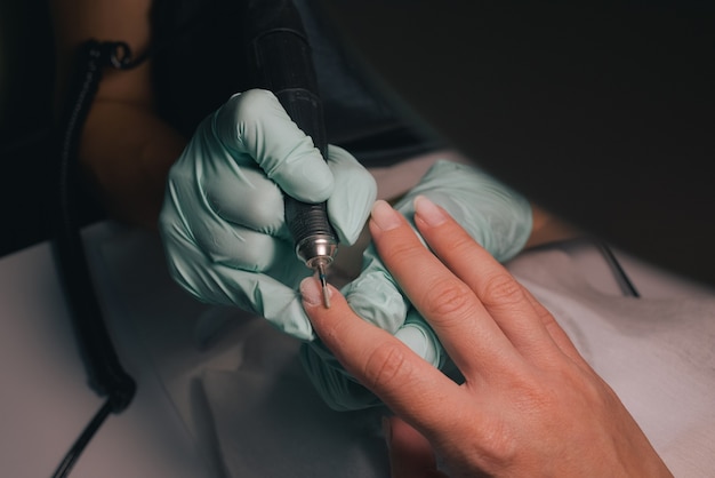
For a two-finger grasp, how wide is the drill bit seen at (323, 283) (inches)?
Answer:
0.1
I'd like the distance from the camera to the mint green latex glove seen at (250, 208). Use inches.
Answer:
16.3
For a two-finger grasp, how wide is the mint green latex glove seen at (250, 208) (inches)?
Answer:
3.6
